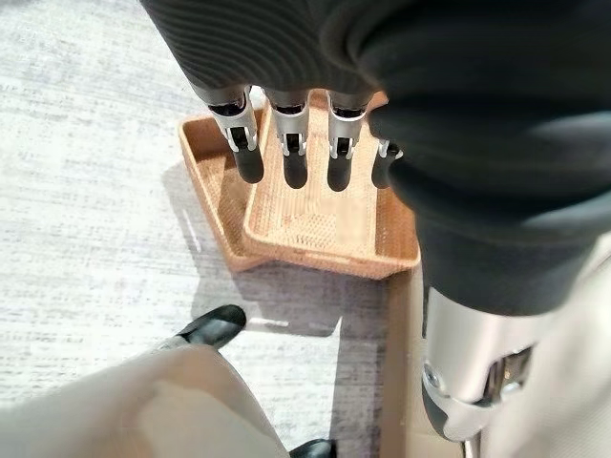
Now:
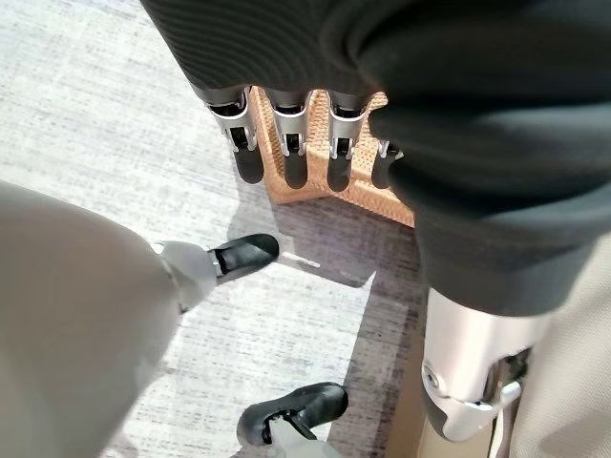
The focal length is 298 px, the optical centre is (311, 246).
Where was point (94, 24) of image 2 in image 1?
[26, 131]
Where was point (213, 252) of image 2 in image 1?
[180, 337]
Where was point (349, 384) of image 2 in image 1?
[335, 435]
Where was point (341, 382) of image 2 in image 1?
[326, 436]
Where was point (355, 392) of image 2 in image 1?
[342, 443]
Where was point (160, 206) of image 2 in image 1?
[118, 300]
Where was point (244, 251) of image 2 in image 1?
[211, 328]
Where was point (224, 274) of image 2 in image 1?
hidden
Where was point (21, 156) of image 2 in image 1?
out of view
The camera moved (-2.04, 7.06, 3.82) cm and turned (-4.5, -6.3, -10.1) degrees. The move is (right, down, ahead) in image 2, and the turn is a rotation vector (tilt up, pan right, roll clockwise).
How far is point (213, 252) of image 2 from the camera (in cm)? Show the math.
Match in image 1: (180, 337)
Lens distortion: small
Corrected for the turn = (180, 337) rotated by (4.5, 6.3, 10.1) degrees = (208, 289)
Disparity in y = 289 - 252 = 37 px
Pixels from centre = 289 - 246 = 43 px
Depth = (focal length * move down - pixels from centre * move ahead) / disparity = (298 * 7.06 - 43 * 3.82) / 37 = (2103.88 - 164.26) / 37 = 1939.62 / 37 = 52.4 cm
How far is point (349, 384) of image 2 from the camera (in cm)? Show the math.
Match in image 1: (335, 435)
Lens distortion: small
Corrected for the turn = (335, 435) rotated by (4.5, 6.3, 10.1) degrees = (336, 409)
Disparity in y = 409 - 384 = 25 px
Pixels from centre = 409 - 246 = 163 px
Depth = (focal length * move down - pixels from centre * move ahead) / disparity = (298 * 7.06 - 163 * 3.82) / 25 = (2103.88 - 622.66) / 25 = 1481.22 / 25 = 59.2 cm
